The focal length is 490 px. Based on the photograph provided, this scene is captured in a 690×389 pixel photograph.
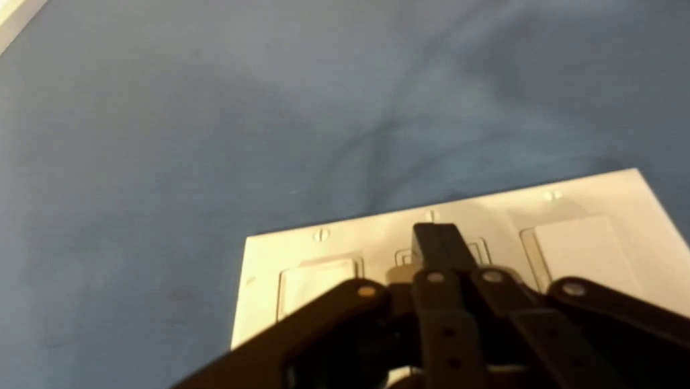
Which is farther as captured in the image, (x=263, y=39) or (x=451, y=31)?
(x=263, y=39)

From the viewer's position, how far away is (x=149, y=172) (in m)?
0.271

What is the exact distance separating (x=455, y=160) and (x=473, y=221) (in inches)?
1.54

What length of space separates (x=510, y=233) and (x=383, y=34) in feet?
0.564

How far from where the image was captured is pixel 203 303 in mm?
205

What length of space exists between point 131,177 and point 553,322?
0.238 meters

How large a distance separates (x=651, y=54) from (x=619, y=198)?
9.8 centimetres

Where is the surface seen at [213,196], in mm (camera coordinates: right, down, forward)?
(-65, 1, 244)

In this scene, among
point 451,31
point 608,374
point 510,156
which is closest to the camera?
point 608,374

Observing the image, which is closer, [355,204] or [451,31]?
[355,204]

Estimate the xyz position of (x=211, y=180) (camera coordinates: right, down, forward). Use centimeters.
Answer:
(-6.8, -0.7, 25.3)

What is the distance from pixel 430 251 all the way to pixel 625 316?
53 millimetres

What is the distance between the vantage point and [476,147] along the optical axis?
0.730 feet

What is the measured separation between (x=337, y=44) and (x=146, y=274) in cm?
18.1

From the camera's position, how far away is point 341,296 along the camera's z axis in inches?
4.59

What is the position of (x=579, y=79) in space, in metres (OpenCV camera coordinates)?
(0.112, -0.055, 0.237)

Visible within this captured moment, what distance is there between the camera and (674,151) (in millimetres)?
200

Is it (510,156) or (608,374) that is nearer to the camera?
(608,374)

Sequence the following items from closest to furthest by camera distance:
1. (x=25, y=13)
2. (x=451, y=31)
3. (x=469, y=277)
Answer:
(x=469, y=277), (x=451, y=31), (x=25, y=13)

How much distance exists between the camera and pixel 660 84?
224 mm

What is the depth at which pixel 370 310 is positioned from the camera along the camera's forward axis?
11.2 cm

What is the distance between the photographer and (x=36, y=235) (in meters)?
0.260

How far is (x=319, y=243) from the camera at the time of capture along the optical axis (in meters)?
0.199
